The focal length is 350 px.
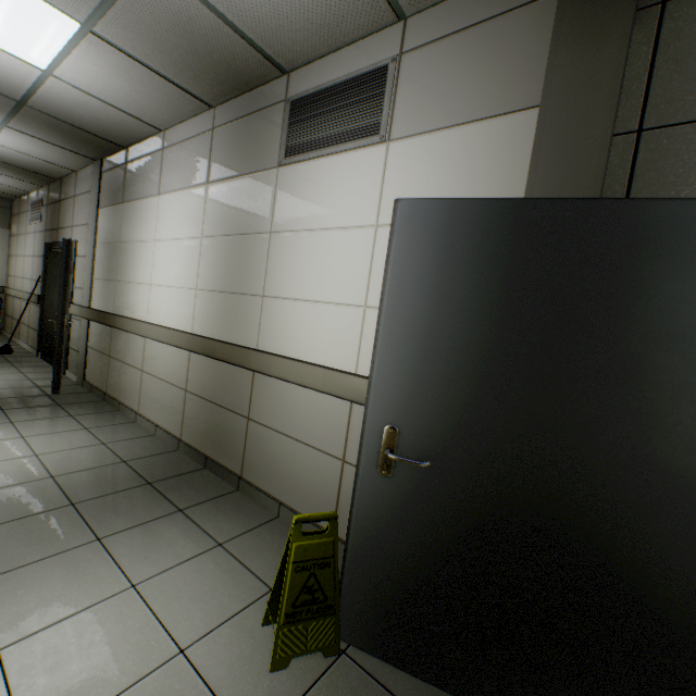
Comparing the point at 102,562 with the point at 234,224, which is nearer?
the point at 102,562

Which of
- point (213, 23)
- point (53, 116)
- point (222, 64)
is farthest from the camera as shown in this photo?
point (53, 116)

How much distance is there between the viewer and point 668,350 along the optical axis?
3.82 ft

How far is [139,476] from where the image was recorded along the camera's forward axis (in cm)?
288

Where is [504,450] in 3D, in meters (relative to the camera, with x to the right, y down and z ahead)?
(0.61, 0.40, 1.35)

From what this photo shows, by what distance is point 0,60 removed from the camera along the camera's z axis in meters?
2.96

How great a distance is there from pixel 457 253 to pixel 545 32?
1.19m

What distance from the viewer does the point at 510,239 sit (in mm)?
1329

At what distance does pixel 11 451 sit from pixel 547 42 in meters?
4.66

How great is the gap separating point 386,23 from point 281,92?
97 centimetres

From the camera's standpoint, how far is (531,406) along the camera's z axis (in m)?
1.32

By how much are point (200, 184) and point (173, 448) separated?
262 cm

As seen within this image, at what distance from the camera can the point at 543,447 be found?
4.28ft

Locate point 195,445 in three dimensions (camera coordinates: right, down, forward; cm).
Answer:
(-146, 93, 333)

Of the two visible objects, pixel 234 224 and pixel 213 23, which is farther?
pixel 234 224

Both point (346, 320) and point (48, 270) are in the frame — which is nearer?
point (346, 320)

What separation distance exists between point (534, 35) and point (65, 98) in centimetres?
419

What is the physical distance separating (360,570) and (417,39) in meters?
2.84

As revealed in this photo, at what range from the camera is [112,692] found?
1.31 metres

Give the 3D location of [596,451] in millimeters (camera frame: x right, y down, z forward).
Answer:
(888, 371, 1243)

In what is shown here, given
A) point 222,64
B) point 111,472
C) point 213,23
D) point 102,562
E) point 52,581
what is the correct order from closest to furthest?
point 52,581
point 102,562
point 213,23
point 222,64
point 111,472

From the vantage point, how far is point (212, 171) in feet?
10.7

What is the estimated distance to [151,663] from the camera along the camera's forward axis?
143 cm
